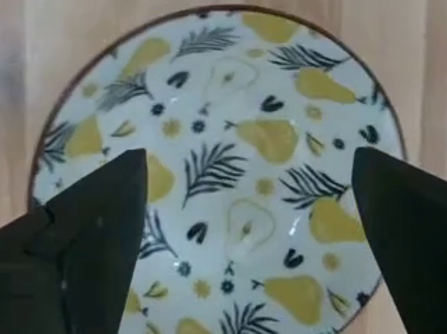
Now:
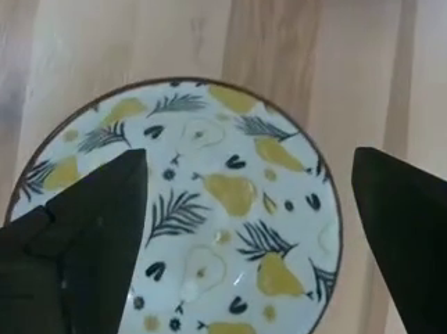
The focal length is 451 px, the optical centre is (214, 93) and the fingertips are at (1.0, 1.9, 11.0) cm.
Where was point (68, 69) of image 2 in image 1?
[71, 17]
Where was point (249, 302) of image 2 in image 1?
[304, 253]
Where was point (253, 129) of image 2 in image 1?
[293, 61]
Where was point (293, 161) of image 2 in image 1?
[343, 92]
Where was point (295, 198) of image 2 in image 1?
[346, 134]
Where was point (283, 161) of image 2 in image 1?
[330, 94]
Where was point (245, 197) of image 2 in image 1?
[286, 141]
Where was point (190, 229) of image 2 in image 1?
[229, 183]
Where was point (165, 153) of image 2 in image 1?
[193, 103]
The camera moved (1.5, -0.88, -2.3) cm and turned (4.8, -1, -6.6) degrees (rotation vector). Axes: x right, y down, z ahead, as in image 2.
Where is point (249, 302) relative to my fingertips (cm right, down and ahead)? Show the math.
In image 1: (304, 253)
Lens distortion: small
Corrected for the turn = (304, 253) rotated by (-4.8, 1, 6.6) degrees = (294, 308)
Shift in x = 294 - 249 = 45 px
Pixels from centre = 294 - 214 = 80 px
Depth = (focal length * move right - pixels from centre * move ahead) / shift = (451 * 1.5 - 80 * (-2.3)) / 45 = (676.5 - (-184)) / 45 = 860.5 / 45 = 19.1 cm
Right of the camera = (x - centre x) * depth / focal length = (249 - 214) * 19.1 / 451 = 1.5 cm
Down from the camera = (y - centre y) * depth / focal length = (302 - 93) * 19.1 / 451 = 8.9 cm
Offset = (right, down, depth) - fingertips = (1.5, 8.9, 19.1) - (1.0, 1.9, 11.0) = (0.5, 7.0, 8.1) cm
Between the fingers? no
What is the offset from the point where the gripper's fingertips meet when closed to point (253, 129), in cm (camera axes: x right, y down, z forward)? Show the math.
In image 1: (293, 61)
Lens distortion: small
Corrected for the turn = (293, 61) rotated by (-4.8, 1, 6.6) degrees = (302, 108)
Shift in x = 302 - 253 = 49 px
Pixels from centre = 302 - 214 = 88 px
Depth = (focal length * move right - pixels from centre * move ahead) / shift = (451 * 1.5 - 88 * (-2.3)) / 49 = (676.5 - (-202.4)) / 49 = 878.9 / 49 = 17.9 cm
Right of the camera = (x - centre x) * depth / focal length = (253 - 214) * 17.9 / 451 = 1.5 cm
Down from the camera = (y - centre y) * depth / focal length = (129 - 93) * 17.9 / 451 = 1.4 cm
Offset = (right, down, depth) - fingertips = (1.5, 1.4, 17.9) - (1.0, 1.9, 11.0) = (0.5, -0.5, 6.9) cm
Between the fingers? no
